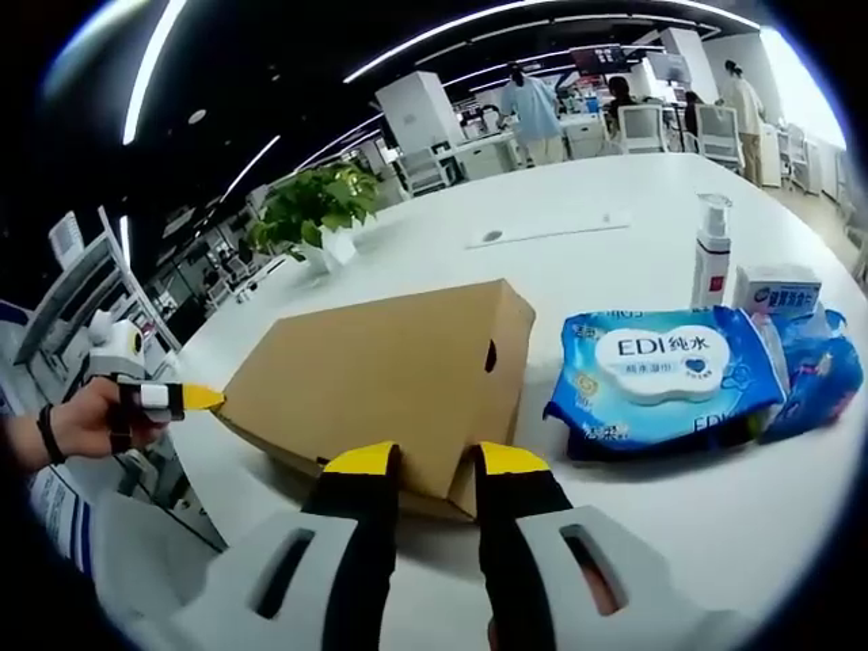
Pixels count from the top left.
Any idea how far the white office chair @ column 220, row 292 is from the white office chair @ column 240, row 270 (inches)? 30.9 inches
